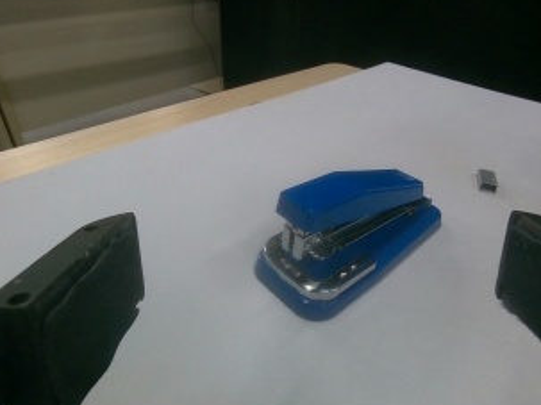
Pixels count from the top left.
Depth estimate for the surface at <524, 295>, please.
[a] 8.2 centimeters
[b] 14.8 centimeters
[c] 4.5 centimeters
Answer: [a] 8.2 centimeters
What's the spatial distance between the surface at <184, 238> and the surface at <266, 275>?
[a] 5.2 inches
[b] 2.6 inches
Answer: [b] 2.6 inches
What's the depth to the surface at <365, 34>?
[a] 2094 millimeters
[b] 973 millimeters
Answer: [b] 973 millimeters
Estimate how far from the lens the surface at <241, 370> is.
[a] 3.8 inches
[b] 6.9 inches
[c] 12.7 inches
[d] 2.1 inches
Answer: [b] 6.9 inches
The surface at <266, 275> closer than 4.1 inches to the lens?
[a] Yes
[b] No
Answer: [b] No
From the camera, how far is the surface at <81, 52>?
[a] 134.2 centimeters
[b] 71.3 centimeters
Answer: [a] 134.2 centimeters
